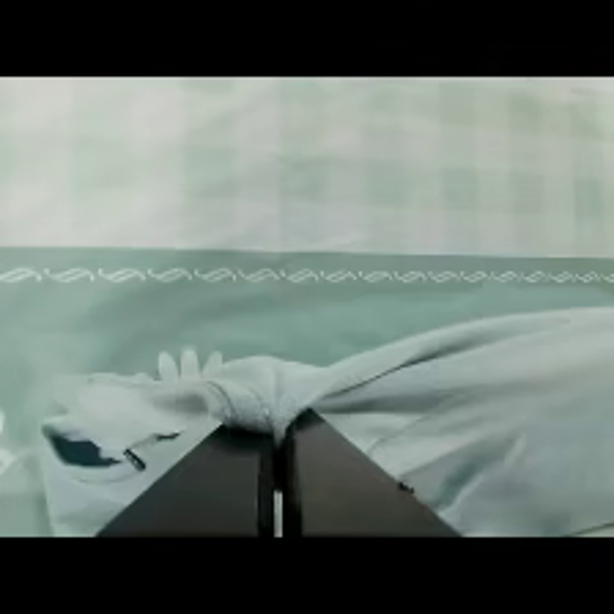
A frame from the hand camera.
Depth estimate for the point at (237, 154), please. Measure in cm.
50 cm
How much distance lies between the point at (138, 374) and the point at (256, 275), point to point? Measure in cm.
11 cm
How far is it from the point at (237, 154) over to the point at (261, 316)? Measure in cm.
12 cm
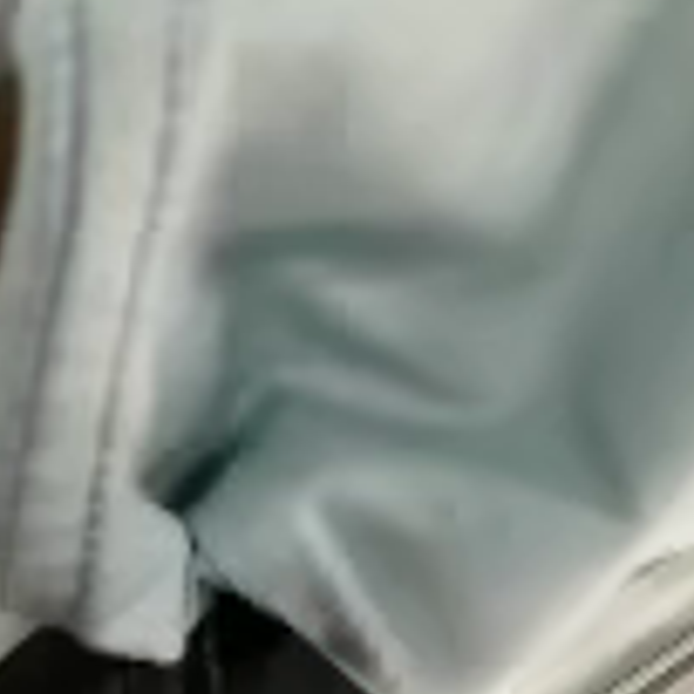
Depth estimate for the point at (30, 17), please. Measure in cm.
10 cm
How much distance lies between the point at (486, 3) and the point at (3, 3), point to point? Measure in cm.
4 cm
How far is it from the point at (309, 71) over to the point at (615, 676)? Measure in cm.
26 cm
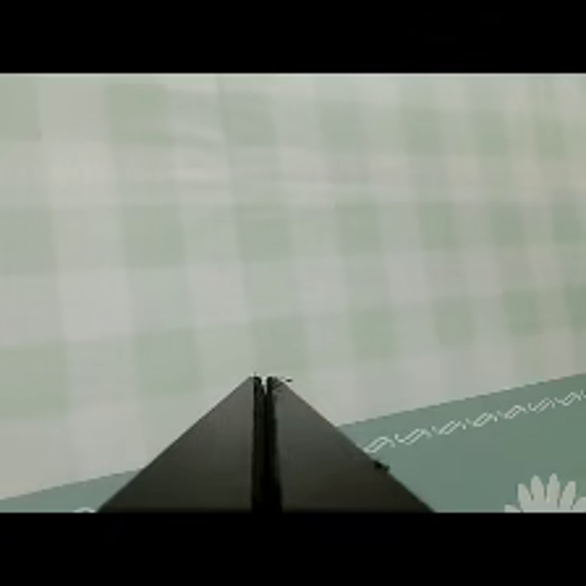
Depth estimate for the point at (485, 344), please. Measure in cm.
49 cm
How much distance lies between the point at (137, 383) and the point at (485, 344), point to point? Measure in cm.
28 cm
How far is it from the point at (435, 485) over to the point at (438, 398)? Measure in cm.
6 cm
